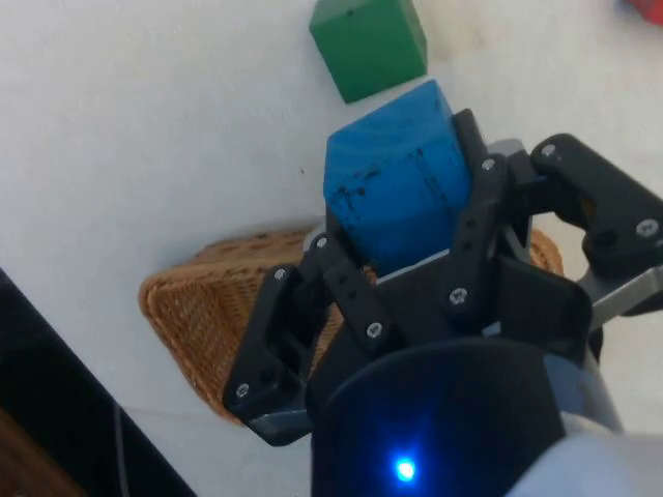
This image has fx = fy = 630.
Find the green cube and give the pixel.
(370, 44)
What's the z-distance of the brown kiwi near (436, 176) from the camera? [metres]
No brown kiwi in this image
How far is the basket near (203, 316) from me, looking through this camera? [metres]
0.517m
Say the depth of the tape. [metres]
Not in this picture
